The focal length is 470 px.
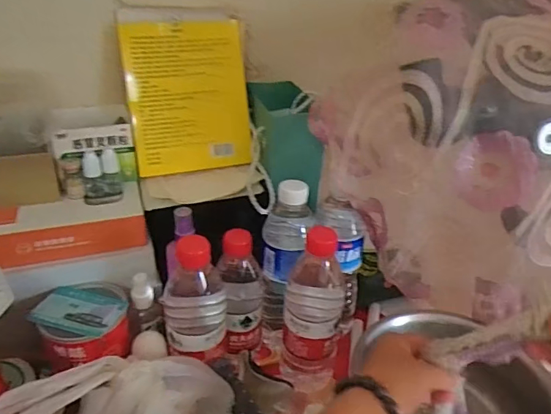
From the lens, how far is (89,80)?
573 mm

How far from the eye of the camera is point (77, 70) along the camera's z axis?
0.561 meters

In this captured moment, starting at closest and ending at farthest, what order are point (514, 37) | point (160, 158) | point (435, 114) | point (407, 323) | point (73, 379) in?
1. point (73, 379)
2. point (435, 114)
3. point (514, 37)
4. point (407, 323)
5. point (160, 158)

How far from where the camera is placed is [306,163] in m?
0.579

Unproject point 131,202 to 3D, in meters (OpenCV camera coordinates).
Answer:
(-0.159, -0.005, 0.522)

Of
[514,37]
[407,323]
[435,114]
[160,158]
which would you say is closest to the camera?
[435,114]

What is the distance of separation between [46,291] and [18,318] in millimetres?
43

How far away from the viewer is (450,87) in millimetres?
400

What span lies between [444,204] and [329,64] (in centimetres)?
32.2

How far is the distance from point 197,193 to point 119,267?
0.122 metres

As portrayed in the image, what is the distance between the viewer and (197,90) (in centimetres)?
57.1

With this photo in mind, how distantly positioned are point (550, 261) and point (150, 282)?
0.413 metres

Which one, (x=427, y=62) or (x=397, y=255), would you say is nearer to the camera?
(x=427, y=62)

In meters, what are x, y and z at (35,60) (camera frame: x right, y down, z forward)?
(-0.271, -0.166, 0.532)

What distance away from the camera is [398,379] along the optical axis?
1.199 feet

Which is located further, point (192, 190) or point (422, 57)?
point (192, 190)

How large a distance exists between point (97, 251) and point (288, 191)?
0.223 metres

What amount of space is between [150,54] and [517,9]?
39.3cm

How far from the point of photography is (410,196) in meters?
0.461

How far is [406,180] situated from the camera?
44.8 cm

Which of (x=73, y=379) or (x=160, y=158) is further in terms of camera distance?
(x=160, y=158)

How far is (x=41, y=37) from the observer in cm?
53.1

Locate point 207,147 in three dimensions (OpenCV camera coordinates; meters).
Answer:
(-0.086, -0.074, 0.590)
